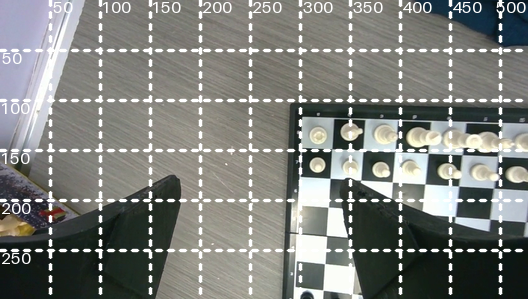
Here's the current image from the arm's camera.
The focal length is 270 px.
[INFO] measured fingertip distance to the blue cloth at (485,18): 27cm
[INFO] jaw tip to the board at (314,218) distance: 16cm
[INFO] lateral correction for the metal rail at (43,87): left
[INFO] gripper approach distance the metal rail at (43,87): 21cm
